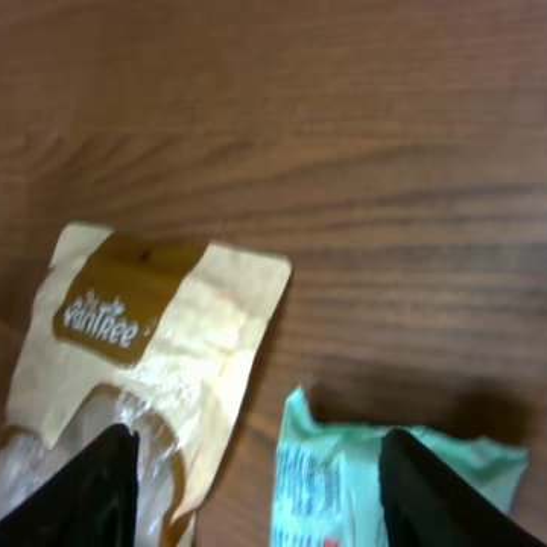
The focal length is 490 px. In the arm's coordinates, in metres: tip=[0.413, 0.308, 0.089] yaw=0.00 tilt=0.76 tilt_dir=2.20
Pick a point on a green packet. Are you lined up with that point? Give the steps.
Green packet: at (328, 514)
Spot straight below the gripper: (404, 406)
Offset right in the picture ~ -0.019 m
Offset up in the picture ~ -0.033 m
Picture right, in the arm's axes = (cos(yaw), sin(yaw)) = (cos(0.00), sin(0.00)) = (1.000, 0.000)
Picture up, in the arm's axes = (-sin(yaw), cos(yaw)) = (0.000, 1.000)
Move = offset right * picture right + offset up * picture up = -0.019 * (1.000, 0.000) + (-0.033) * (0.000, 1.000) = (-0.019, -0.033) m
Target = tip + move = (0.413, 0.308) + (-0.019, -0.033) = (0.394, 0.275) m
Length of the move = sqrt((-0.019)**2 + (-0.033)**2) = 0.038 m
Lined up (within 0.02 m)? 0.038 >= 0.02, so no
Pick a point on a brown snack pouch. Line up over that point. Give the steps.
Brown snack pouch: at (152, 309)
Spot straight below the gripper: (404, 406)
Offset right in the picture ~ -0.101 m
Offset up in the picture ~ 0.037 m
Picture right, in the arm's axes = (cos(yaw), sin(yaw)) = (cos(0.00), sin(0.00)) = (1.000, 0.000)
Picture up, in the arm's axes = (-sin(yaw), cos(yaw)) = (0.000, 1.000)
Move = offset right * picture right + offset up * picture up = -0.101 * (1.000, 0.000) + 0.037 * (0.000, 1.000) = (-0.101, 0.037) m
Target = tip + move = (0.413, 0.308) + (-0.101, 0.037) = (0.312, 0.345) m
Length of the move = sqrt((-0.101)**2 + 0.037**2) = 0.108 m
Lined up already (within 0.02 m)? 0.108 >= 0.02, so no
